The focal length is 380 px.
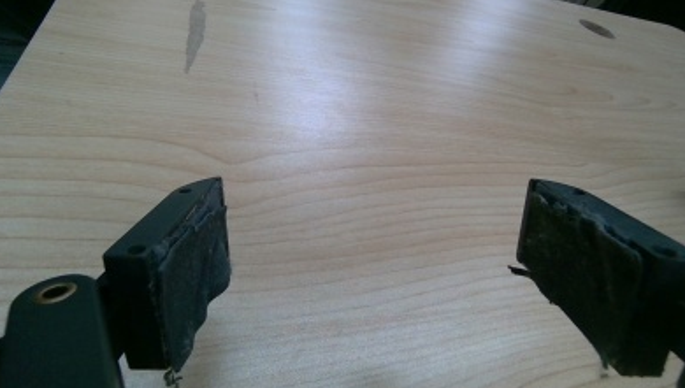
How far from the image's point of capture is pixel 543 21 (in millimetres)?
439

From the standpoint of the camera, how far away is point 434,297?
0.474ft

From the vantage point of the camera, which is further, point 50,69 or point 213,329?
point 50,69

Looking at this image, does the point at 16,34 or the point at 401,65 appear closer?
the point at 401,65

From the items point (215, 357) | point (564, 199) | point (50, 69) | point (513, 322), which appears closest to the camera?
point (564, 199)

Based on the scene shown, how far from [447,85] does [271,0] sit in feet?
0.467

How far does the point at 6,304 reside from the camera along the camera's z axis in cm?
10.3

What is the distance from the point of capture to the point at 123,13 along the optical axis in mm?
216

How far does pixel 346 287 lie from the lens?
13.7 centimetres

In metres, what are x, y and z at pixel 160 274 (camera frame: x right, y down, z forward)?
(-0.031, 0.014, 0.064)

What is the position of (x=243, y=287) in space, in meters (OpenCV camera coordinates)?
(-0.033, 0.031, 0.126)

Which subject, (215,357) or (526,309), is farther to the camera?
(526,309)

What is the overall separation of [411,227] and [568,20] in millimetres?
460

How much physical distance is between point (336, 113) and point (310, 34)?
87 millimetres

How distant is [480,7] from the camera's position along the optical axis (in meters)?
0.408

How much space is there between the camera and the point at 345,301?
13.3 cm

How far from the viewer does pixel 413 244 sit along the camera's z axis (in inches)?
6.27

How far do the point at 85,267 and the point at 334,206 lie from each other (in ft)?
0.297

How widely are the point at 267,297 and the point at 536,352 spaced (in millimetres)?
100

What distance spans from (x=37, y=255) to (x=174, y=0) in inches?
7.54

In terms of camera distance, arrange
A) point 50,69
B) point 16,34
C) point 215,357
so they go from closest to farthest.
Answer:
point 215,357
point 50,69
point 16,34

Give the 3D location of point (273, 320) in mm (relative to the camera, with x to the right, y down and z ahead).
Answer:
(-22, 41, 122)

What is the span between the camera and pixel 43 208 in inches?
4.90
